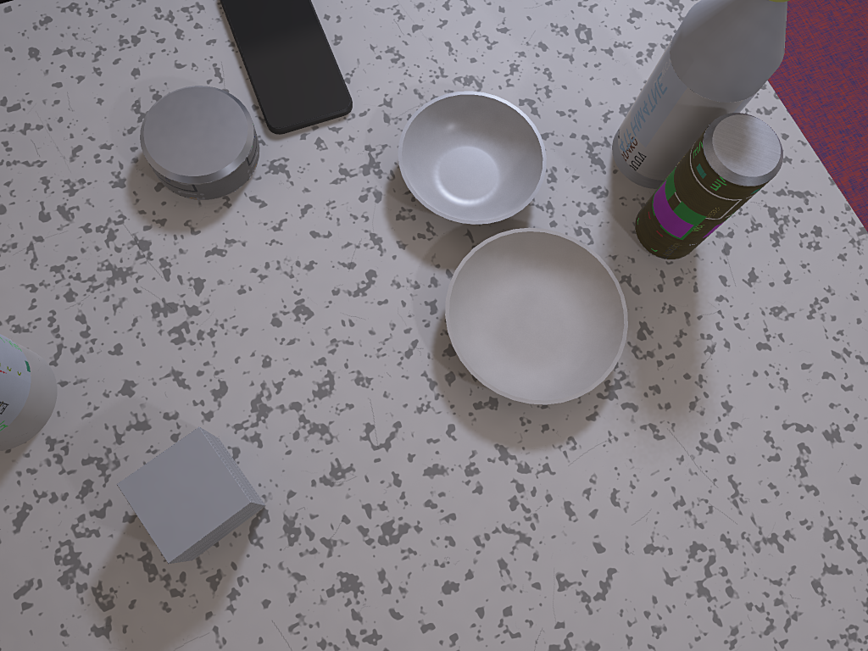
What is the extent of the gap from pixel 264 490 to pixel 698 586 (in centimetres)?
31.6

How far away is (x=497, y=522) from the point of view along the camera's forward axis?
1.638ft

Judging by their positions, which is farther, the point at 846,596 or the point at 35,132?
the point at 35,132

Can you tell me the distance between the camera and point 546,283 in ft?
1.805

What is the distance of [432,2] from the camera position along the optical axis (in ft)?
2.043

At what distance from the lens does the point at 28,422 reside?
47.3 centimetres

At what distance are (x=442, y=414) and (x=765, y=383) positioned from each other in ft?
0.833

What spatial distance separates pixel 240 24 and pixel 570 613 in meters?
0.534

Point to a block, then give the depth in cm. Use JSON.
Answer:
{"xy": [191, 496], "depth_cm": 43.2}

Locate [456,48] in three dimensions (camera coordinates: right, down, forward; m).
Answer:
(0.020, -0.242, 0.611)

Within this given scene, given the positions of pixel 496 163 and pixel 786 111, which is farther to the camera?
pixel 786 111

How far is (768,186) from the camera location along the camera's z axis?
59.5 centimetres

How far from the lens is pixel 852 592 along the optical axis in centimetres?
50.4

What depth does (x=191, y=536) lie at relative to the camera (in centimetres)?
42.6

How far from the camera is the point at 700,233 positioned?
20.27 inches

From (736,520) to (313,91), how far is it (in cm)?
47.0

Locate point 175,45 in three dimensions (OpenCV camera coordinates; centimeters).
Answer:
(-21.8, -23.6, 59.0)
